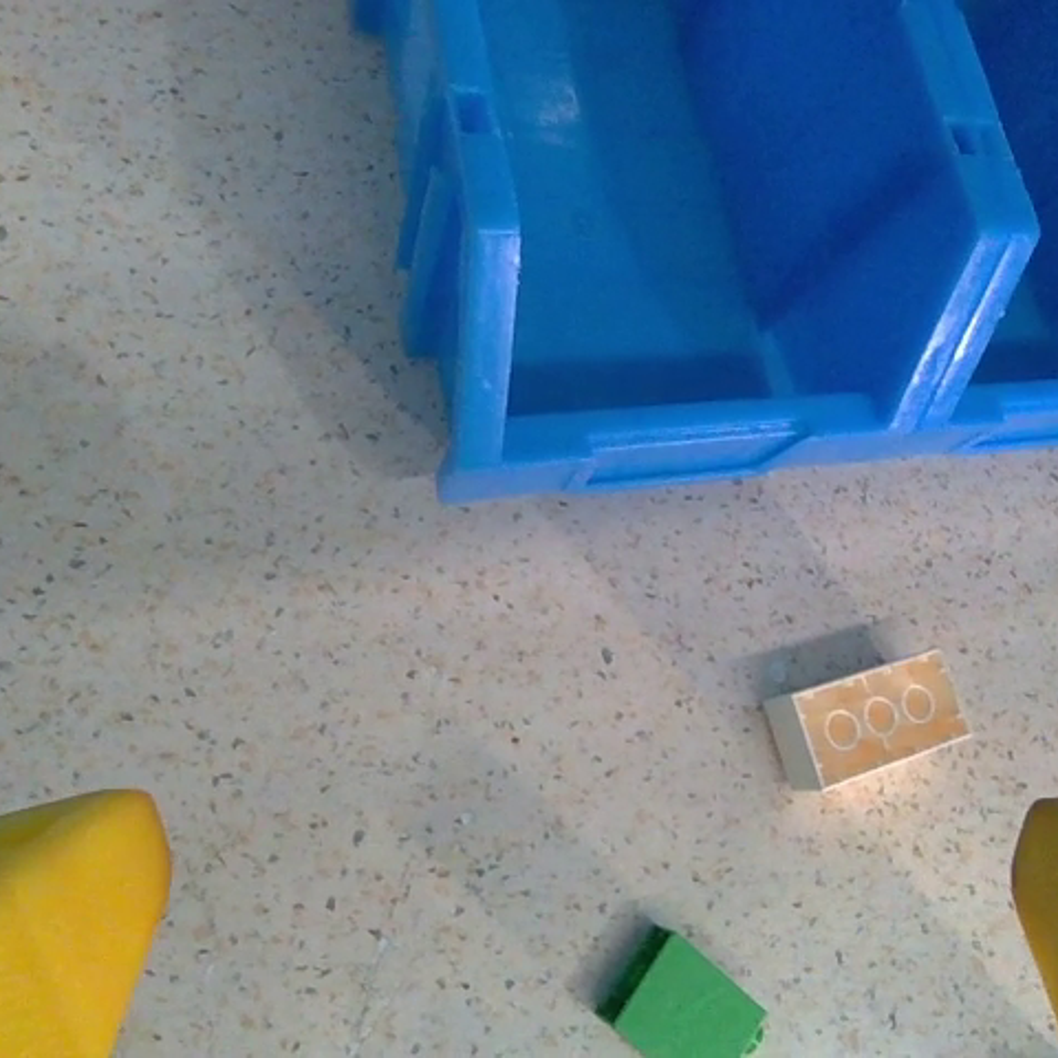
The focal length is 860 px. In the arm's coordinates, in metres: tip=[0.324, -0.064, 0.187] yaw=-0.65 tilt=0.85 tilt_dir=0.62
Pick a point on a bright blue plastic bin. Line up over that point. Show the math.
Bright blue plastic bin: pixel (719, 236)
Where the gripper would land: (398, 827)
Offset right in the image: about 0.110 m
Offset up in the image: about 0.226 m
Image right, in the arm's axes = (cos(yaw), sin(yaw)) = (cos(-0.65), sin(-0.65)) = (0.796, -0.605)
Image up, in the arm's axes = (-sin(yaw), cos(yaw)) = (0.605, 0.796)
Move = offset right * image right + offset up * image up = 0.110 * (0.796, -0.605) + 0.226 * (0.605, 0.796) = (0.224, 0.113) m
Goal = tip + move = (0.324, -0.064) + (0.224, 0.113) = (0.548, 0.049) m
Distance to move = sqrt(0.224^2 + 0.113^2) = 0.251 m
Lined up before the move (within 0.02 m)? 0.251 >= 0.02, so no
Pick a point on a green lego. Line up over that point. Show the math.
Green lego: pixel (675, 1008)
Where the gripper would land: (398, 827)
Offset right in the image: about 0.080 m
Offset up in the image: about -0.049 m
Image right, in the arm's axes = (cos(yaw), sin(yaw)) = (cos(-0.65), sin(-0.65)) = (0.796, -0.605)
Image up, in the arm's axes = (-sin(yaw), cos(yaw)) = (0.605, 0.796)
Move = offset right * image right + offset up * image up = 0.080 * (0.796, -0.605) + (-0.049) * (0.605, 0.796) = (0.034, -0.087) m
Goal = tip + move = (0.324, -0.064) + (0.034, -0.087) = (0.358, -0.151) m
Distance to move = sqrt(0.034^2 + (-0.087)^2) = 0.093 m
Lined up before the move (within 0.02 m)? 0.093 >= 0.02, so no
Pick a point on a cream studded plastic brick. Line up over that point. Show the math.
Cream studded plastic brick: pixel (847, 728)
Where the gripper would land: (398, 827)
Offset right in the image: about 0.141 m
Offset up in the image: about 0.032 m
Image right, in the arm's axes = (cos(yaw), sin(yaw)) = (cos(-0.65), sin(-0.65)) = (0.796, -0.605)
Image up, in the arm's axes = (-sin(yaw), cos(yaw)) = (0.605, 0.796)
Move = offset right * image right + offset up * image up = 0.141 * (0.796, -0.605) + 0.032 * (0.605, 0.796) = (0.132, -0.060) m
Goal = tip + move = (0.324, -0.064) + (0.132, -0.060) = (0.456, -0.124) m
Distance to move = sqrt(0.132^2 + (-0.060)^2) = 0.145 m
Lined up before the move (within 0.02 m)? 0.145 >= 0.02, so no
